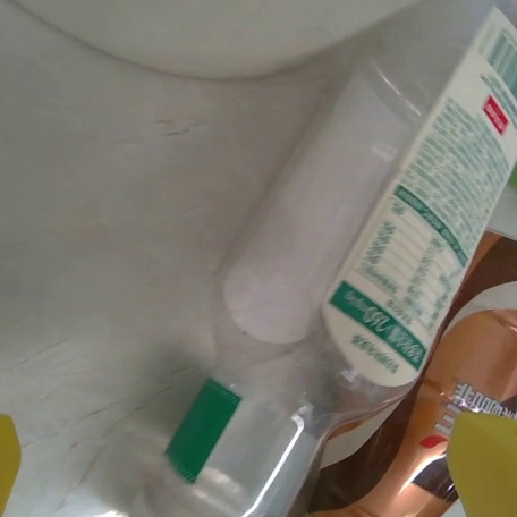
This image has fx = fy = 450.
Question: would 0.02 m of forward travel leave the gripper short of the white-and-green labelled bottle near <417, 234>
Answer: yep

Question: How much do the fingers need to go left or right to get in line with the brown labelled bottle near <480, 371>?
Answer: right by 0.082 m

Question: Exercise: find the lateral displacement from the fingertips to the white-and-green labelled bottle near <417, 234>.
Answer: right by 0.050 m

Question: How far is the white-and-green labelled bottle near <417, 234> from the tool's pointing line, up or down, in the wrist camera image?
Answer: up by 0.028 m

Question: How far ahead of your fingertips is the brown labelled bottle near <480, 371>, counting only the way the gripper faces?
Answer: 0.048 m

